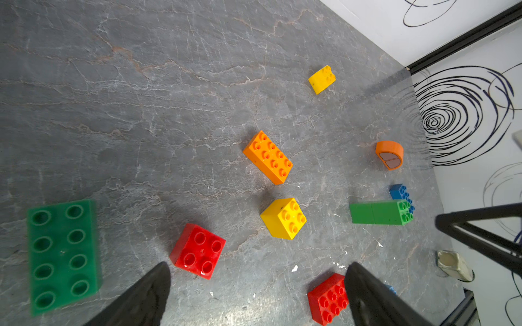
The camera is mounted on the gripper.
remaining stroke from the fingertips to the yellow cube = 9.1 centimetres
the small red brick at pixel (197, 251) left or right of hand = left
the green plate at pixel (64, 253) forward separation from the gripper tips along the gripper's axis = 2.1 centimetres
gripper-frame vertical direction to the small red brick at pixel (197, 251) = down
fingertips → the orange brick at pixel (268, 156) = 14.7 centimetres
